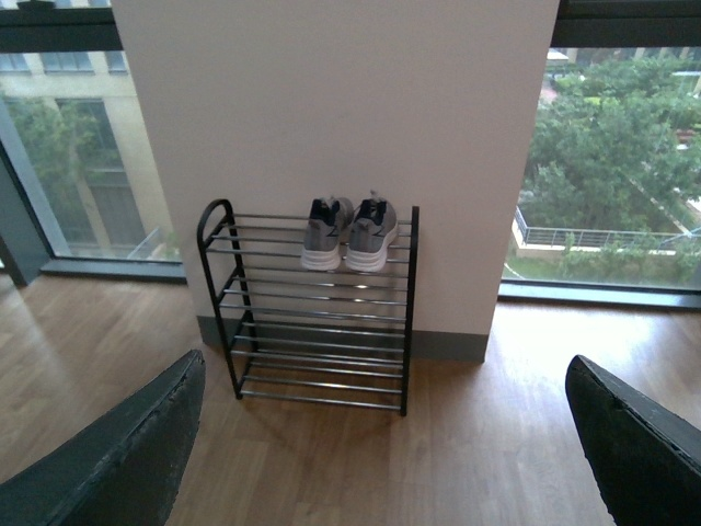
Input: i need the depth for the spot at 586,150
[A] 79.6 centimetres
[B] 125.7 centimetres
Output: B
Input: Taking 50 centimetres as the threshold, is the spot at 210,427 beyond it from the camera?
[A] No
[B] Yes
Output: B
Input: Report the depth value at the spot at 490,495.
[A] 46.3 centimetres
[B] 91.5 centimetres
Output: B
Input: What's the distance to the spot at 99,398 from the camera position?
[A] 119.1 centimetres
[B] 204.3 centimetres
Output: A
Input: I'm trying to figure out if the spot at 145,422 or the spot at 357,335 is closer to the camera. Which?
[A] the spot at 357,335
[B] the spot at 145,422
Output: B
